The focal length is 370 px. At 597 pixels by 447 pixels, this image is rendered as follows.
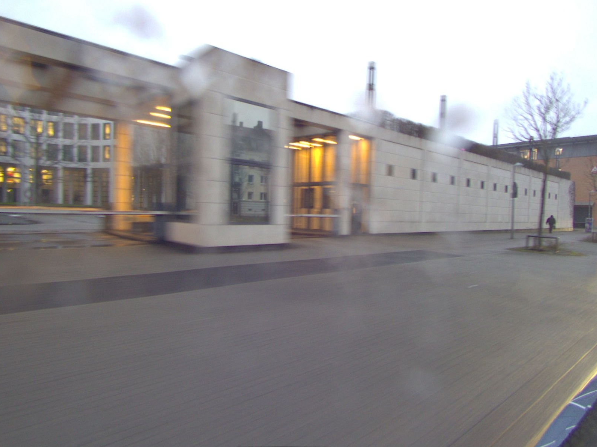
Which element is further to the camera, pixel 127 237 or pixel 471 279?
pixel 127 237

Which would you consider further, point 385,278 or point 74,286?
point 385,278

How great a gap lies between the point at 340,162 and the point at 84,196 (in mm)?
65749

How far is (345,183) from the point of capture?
17641 mm

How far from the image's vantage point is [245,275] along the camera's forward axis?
725 cm

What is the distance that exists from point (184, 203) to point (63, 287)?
679cm

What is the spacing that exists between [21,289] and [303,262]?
5.75m

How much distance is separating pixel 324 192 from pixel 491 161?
56.4ft

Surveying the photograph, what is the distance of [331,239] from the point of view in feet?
51.4

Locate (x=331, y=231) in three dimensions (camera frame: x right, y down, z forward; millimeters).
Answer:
(1558, 352, 17782)

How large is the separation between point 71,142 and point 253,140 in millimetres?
62654

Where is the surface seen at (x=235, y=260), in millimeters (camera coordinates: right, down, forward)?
(-1526, 858, 8962)

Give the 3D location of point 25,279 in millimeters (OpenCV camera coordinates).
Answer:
(-4522, 906, 5981)

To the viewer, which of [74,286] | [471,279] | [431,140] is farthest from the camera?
[431,140]

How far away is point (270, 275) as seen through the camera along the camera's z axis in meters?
7.44

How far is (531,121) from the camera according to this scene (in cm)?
1683

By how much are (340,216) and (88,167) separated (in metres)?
58.0

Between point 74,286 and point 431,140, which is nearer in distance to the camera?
point 74,286

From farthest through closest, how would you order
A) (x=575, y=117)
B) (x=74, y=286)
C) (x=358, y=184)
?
(x=358, y=184) → (x=575, y=117) → (x=74, y=286)

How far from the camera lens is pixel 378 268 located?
8.92m

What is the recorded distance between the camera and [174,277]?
6833 millimetres

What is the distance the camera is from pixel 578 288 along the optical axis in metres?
7.83

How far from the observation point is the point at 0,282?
5.79 metres
